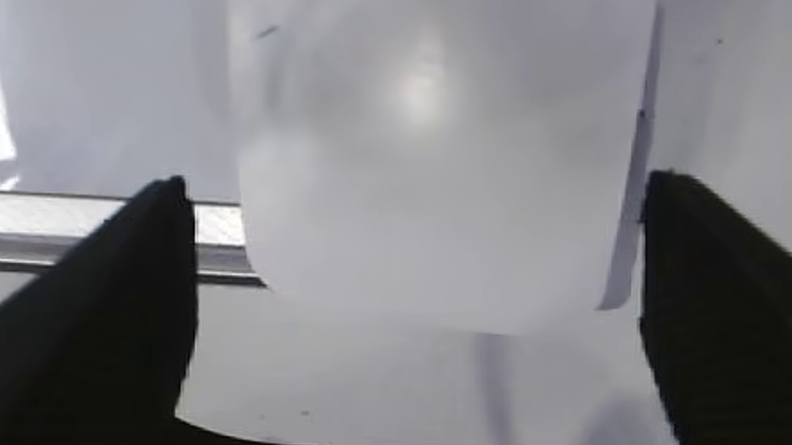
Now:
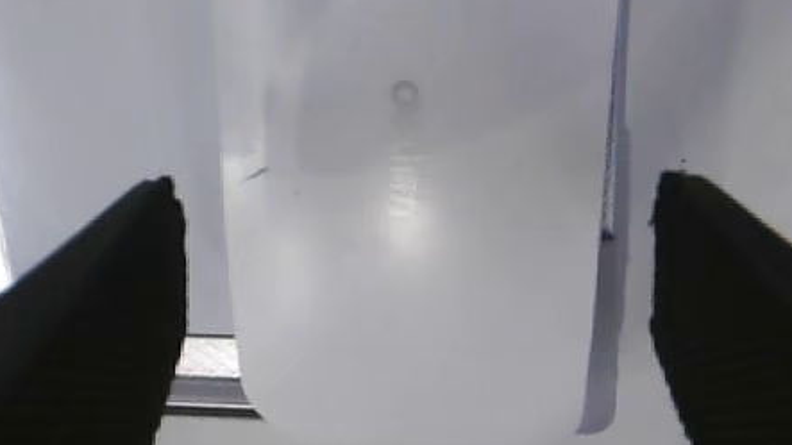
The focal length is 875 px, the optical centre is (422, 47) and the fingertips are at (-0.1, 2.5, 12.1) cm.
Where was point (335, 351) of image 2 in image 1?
[346, 227]
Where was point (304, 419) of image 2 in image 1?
[311, 290]
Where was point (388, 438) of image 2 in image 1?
[399, 311]
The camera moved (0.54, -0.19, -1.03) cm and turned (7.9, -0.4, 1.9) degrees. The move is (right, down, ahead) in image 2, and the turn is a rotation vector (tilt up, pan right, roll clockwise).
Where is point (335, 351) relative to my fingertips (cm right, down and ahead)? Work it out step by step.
Same point in image 1: (346, 227)
Lens distortion: small
Without the rotation = (346, 227) rotated by (-7.9, 0.4, -1.9) degrees = (358, 360)
Disparity in x = 358 − 335 = 23 px
Pixels from centre = 358 − 422 = -64 px
Depth = (focal length × move right − pixels from centre × move ahead) / disparity = (875 × 0.54 − (-64) × (-1.03)) / 23 = (472.5 − 65.92) / 23 = 406.58 / 23 = 17.7 cm
Right of the camera = (x − centre x) × depth / focal length = (335 − 422) × 17.7 / 875 = -1.8 cm
Down from the camera = (y − centre y) × depth / focal length = (351 − 47) × 17.7 / 875 = 6.1 cm
From the fingertips = (right, down, depth) − fingertips = (-1.8, 6.1, 17.7) − (-0.1, 2.5, 12.1) = (-1.7, 3.6, 5.6) cm
Would closing now pinch that exact spot? no
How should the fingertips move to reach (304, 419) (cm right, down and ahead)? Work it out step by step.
Same point in image 1: (311, 290)
Lens distortion: small, but the point shifts too little to triangulate reliably
Depth ≈ 17.1 cm
Right of the camera = (x − centre x) × depth / focal length = (304 − 422) × 17.1 / 875 = -2.3 cm
Down from the camera = (y − centre y) × depth / focal length = (419 − 47) × 17.1 / 875 = 7.3 cm
From the fingertips = (right, down, depth) − fingertips = (-2.3, 7.3, 17.1) − (-0.1, 2.5, 12.1) = (-2.2, 4.8, 5.0) cm
Would closing now pinch that exact spot? no
